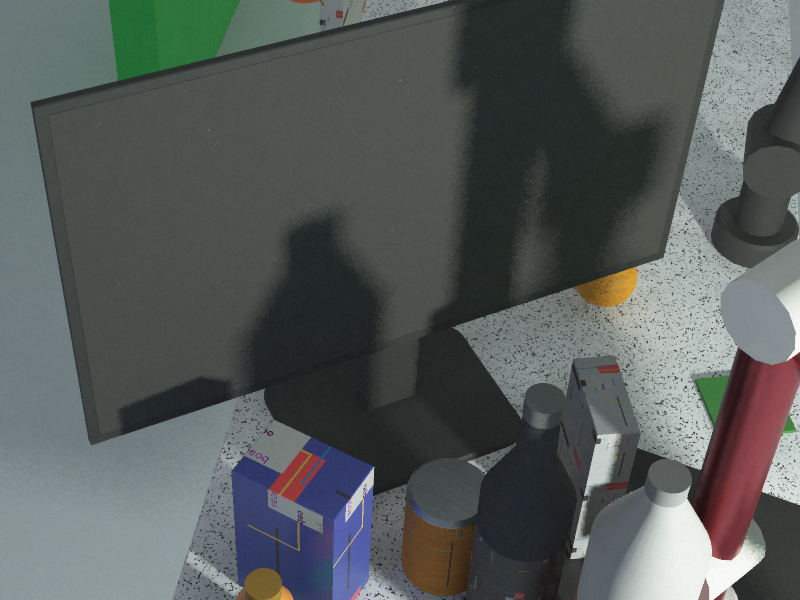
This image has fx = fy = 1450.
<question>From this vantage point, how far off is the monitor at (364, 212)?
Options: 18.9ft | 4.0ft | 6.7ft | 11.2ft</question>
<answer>4.0ft</answer>
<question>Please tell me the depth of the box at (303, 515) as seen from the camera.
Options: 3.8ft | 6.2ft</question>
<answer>3.8ft</answer>
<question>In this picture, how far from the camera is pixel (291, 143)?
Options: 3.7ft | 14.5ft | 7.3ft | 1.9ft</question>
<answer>3.7ft</answer>
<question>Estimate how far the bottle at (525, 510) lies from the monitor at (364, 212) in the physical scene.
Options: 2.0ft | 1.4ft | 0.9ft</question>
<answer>0.9ft</answer>
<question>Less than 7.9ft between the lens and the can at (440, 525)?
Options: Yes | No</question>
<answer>Yes</answer>
